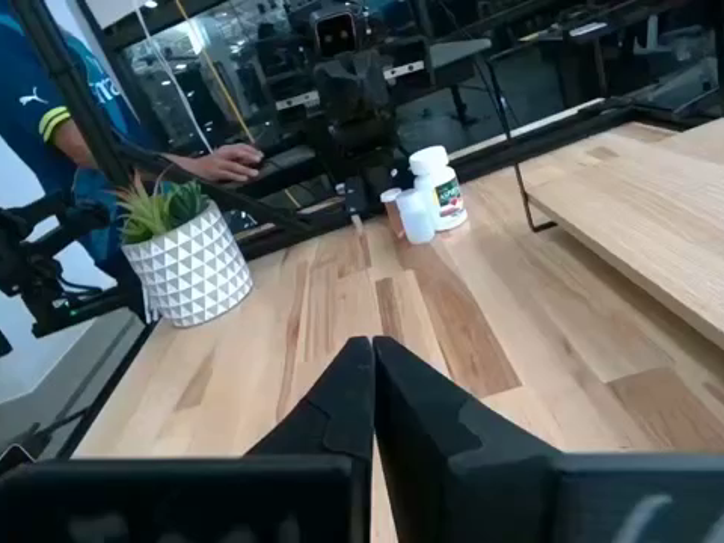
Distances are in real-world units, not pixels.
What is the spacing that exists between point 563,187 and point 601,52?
255.0 centimetres

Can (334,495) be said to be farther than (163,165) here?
No

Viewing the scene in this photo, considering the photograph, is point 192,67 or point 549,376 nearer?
point 549,376

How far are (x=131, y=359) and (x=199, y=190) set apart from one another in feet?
0.738

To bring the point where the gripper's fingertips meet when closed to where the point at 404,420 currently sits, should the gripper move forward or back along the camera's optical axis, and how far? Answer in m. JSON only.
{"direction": "back", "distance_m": 0.033}

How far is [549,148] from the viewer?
0.721m

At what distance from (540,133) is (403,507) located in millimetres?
770

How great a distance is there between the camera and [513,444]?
0.061m

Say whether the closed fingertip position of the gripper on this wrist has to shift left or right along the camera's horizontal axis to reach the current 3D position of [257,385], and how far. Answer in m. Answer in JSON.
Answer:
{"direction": "left", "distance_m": 0.099}

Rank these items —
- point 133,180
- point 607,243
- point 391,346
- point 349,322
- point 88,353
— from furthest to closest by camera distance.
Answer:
point 88,353
point 133,180
point 349,322
point 607,243
point 391,346

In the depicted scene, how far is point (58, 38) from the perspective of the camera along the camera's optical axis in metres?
0.622

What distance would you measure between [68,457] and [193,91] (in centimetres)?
341.5

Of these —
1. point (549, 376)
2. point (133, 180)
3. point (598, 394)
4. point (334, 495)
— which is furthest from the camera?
point (133, 180)

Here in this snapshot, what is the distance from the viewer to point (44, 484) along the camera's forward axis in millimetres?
33

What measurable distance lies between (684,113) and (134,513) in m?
0.728

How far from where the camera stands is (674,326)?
330 millimetres

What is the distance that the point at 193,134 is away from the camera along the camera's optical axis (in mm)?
3508

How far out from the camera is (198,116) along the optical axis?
135.39 inches

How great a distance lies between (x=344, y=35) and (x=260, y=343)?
0.354m

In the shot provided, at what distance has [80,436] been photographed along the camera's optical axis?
0.467 meters

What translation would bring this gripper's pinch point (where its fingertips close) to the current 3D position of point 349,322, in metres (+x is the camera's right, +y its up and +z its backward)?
(-0.017, -0.031, -0.373)

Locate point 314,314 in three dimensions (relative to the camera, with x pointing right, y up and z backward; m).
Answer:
(-0.052, -0.046, -0.522)

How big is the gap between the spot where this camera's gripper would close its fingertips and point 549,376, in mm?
254

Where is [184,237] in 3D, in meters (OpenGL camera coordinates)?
(-0.209, 0.040, -0.563)

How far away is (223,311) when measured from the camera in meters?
0.605

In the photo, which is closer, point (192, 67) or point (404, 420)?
point (404, 420)

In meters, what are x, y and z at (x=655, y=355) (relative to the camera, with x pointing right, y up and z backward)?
(0.182, -0.052, -0.314)
